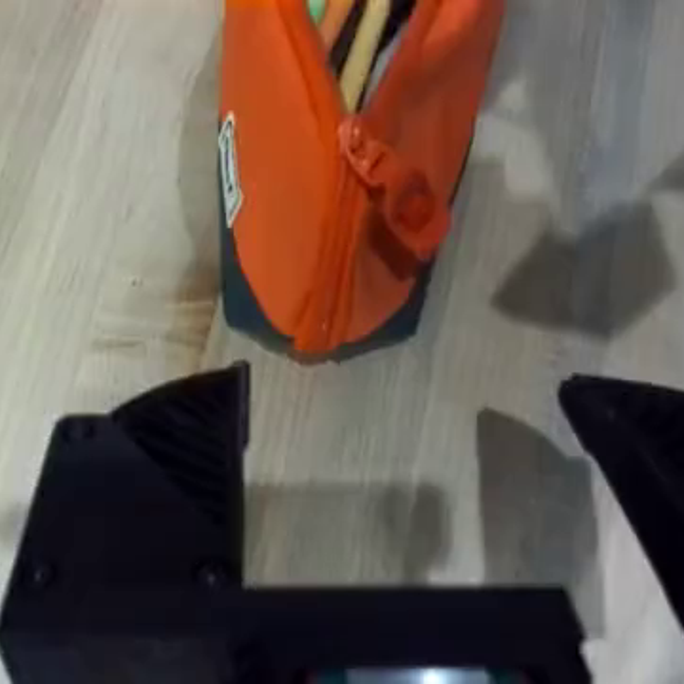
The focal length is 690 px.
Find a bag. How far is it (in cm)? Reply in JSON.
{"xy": [339, 177], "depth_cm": 20.3}
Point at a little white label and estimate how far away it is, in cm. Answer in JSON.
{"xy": [228, 164], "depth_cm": 25.8}
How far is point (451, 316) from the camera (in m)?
0.286
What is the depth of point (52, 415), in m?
0.273
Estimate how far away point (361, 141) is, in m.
0.198
